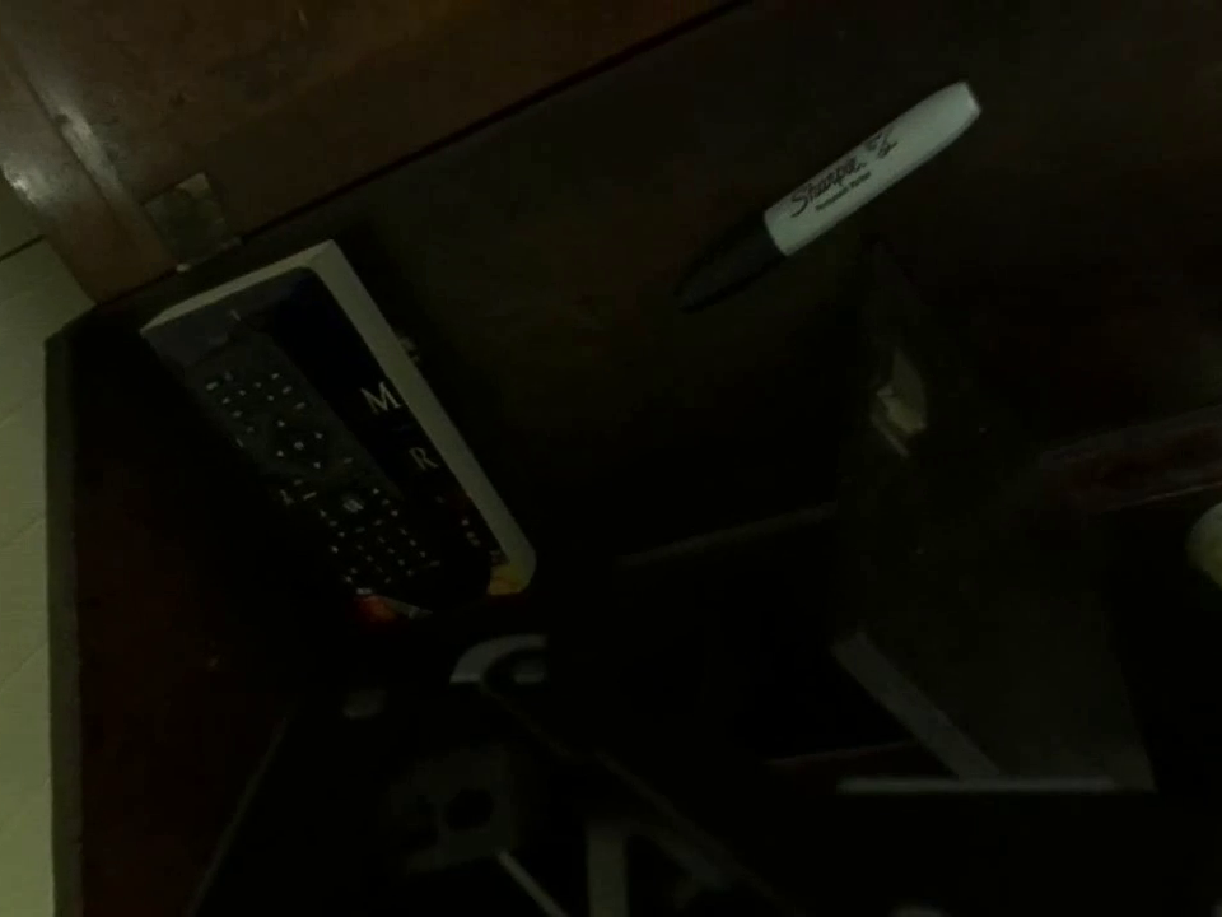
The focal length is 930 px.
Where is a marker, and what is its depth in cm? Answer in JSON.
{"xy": [834, 198], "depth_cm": 35.9}
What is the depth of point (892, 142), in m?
0.346
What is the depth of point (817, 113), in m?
0.357
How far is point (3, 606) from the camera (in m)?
0.892
